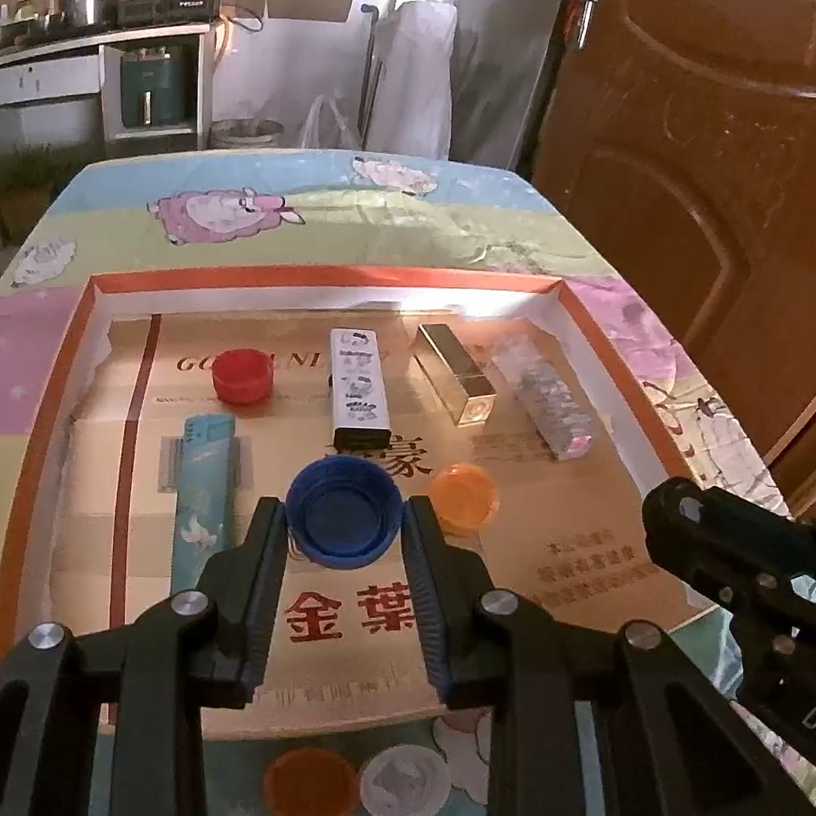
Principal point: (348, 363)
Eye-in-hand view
- What would the coordinates of the teal lighter be in the camera's reference frame (x forward, y left, z up), in centimeters?
= [17.3, 5.4, -4.5]
